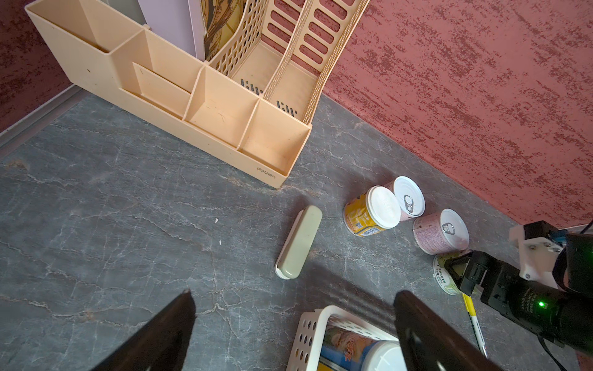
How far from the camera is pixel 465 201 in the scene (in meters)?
0.56

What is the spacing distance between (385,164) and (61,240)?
55.1 cm

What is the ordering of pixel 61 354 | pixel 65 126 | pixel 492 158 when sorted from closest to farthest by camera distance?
1. pixel 61 354
2. pixel 65 126
3. pixel 492 158

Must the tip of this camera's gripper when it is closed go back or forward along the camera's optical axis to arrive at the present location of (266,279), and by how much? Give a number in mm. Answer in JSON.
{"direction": "forward", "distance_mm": 197}

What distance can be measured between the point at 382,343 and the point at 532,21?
506 mm

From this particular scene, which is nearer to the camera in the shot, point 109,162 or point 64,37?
point 64,37

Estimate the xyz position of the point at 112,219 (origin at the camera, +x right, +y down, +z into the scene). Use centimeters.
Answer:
(-22.0, 4.0, 25.1)

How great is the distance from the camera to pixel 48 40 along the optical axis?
235 mm

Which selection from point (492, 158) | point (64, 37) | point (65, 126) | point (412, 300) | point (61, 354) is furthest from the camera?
point (492, 158)

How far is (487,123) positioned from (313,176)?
1.407 ft

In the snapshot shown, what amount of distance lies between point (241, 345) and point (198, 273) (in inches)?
3.80

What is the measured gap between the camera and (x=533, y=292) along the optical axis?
0.916 feet

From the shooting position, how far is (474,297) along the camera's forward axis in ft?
1.44

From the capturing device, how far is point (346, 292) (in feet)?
1.09

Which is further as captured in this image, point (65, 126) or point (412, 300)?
point (65, 126)

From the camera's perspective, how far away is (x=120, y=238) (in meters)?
0.25

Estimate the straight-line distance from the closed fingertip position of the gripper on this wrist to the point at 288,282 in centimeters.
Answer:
22.3

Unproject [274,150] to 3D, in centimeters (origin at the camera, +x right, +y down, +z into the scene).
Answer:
(-3.4, -5.5, 36.5)

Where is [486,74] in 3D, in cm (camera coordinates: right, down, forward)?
(37.5, -19.9, 40.3)

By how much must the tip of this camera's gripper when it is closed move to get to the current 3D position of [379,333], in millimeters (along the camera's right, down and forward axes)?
(97, 111, 143)

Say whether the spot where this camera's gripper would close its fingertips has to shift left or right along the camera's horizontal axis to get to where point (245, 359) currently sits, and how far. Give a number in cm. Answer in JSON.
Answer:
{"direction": "left", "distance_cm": 5.8}

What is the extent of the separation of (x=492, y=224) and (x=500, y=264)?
359 millimetres

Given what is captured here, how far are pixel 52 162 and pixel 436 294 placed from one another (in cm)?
63.0

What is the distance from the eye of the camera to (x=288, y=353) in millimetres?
267

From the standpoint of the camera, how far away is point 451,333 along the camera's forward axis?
0.07m

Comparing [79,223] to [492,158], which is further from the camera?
[492,158]

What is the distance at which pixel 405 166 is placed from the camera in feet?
1.71
